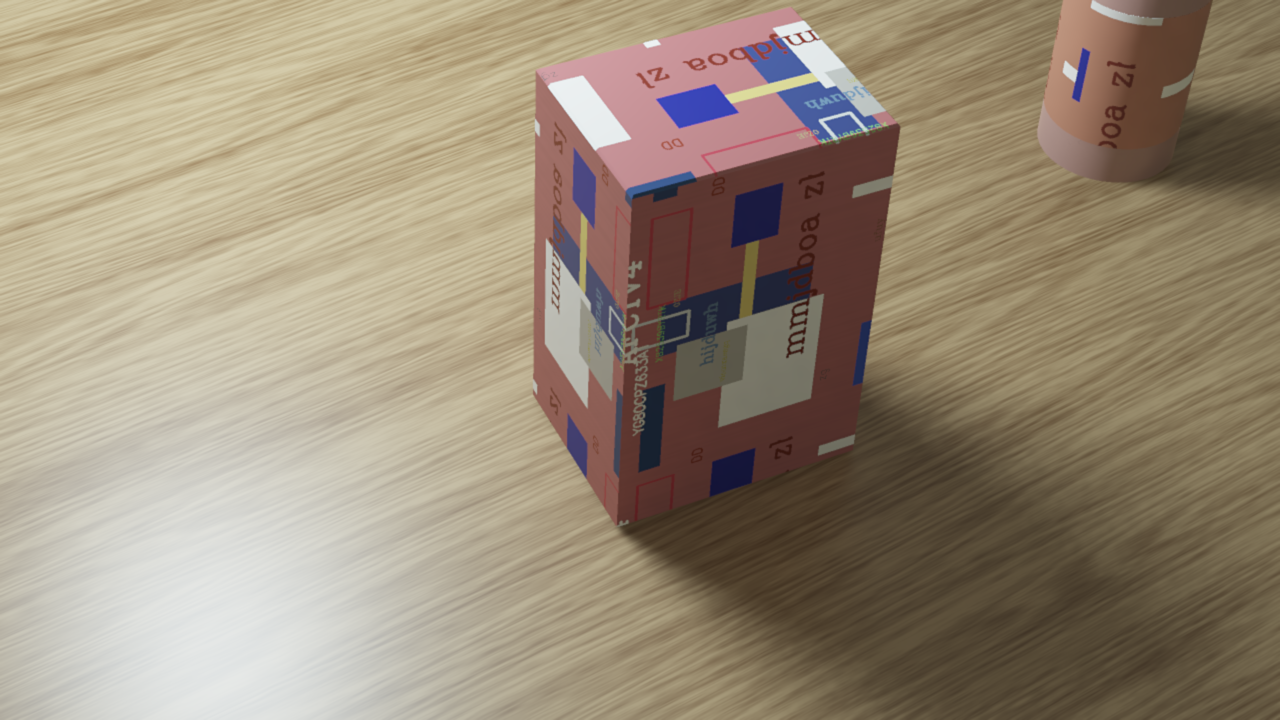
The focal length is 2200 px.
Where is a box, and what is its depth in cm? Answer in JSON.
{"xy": [705, 258], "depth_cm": 59.5}
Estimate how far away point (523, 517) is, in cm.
65.6
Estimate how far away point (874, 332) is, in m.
0.722
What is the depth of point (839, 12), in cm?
85.8
